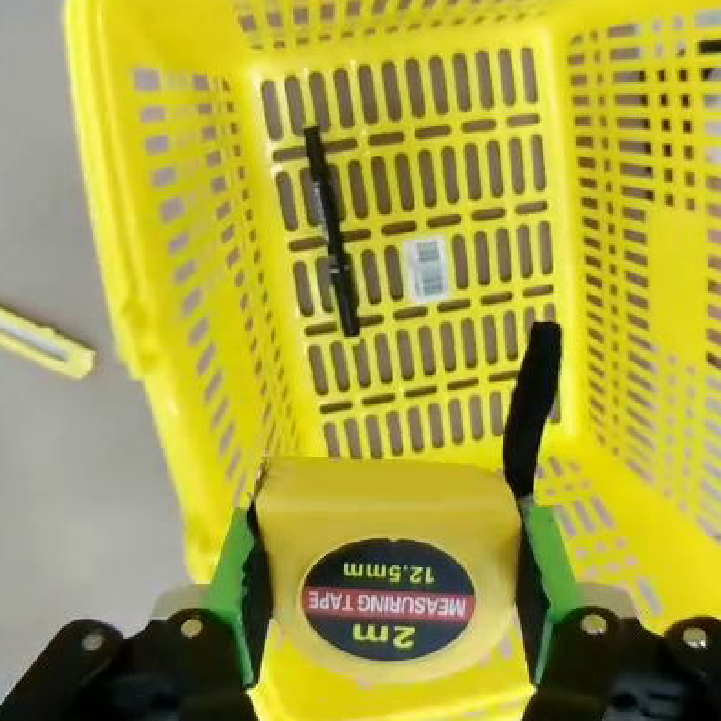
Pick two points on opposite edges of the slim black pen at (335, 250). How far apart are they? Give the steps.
True size ≈ 12.4 cm
Opposite edges: (309, 127), (353, 335)
Apparent size = √((353 − 309)² + (335 − 127)²) = 213 px
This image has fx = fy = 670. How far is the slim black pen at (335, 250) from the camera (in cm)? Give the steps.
Distance = focal length × true size / apparent size = 670 × 12.4 / 213 = 39.0 cm
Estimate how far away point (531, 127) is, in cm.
37.8
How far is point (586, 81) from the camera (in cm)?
34.6
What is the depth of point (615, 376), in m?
0.39
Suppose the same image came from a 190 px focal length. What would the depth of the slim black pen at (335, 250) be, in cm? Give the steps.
Distance = focal length × true size / apparent size = 190 × 12.4 / 213 = 11.1 cm
